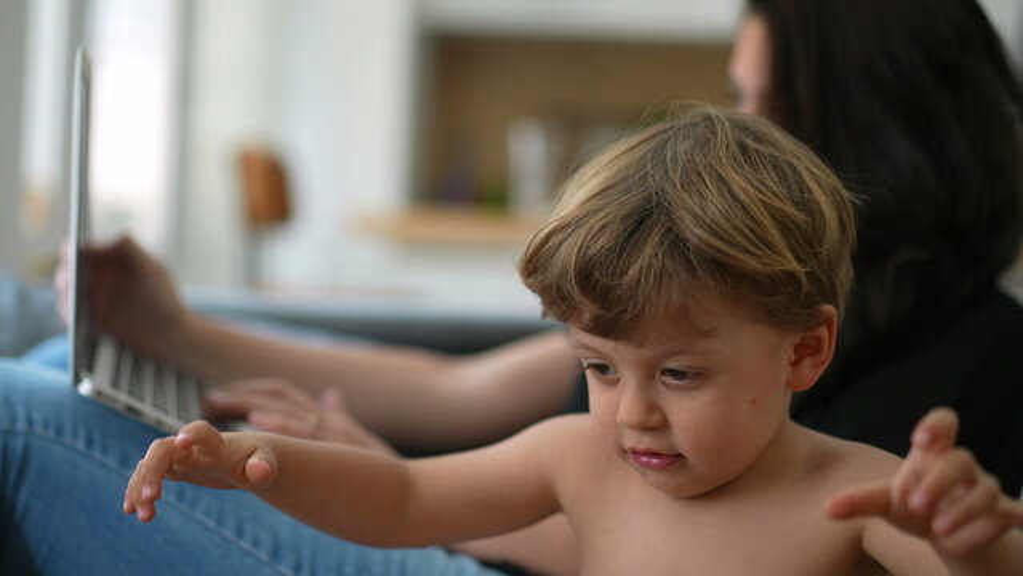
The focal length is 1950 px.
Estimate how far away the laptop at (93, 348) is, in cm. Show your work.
Opposite edges: (76, 52), (202, 417)
Actual span ≈ 22.2 cm
Span in the image = √((202 - 76)² + (417 - 52)²) = 386 px
Depth = focal length · actual span / span in the image = 1950 · 22.2 / 386 = 112.2 cm
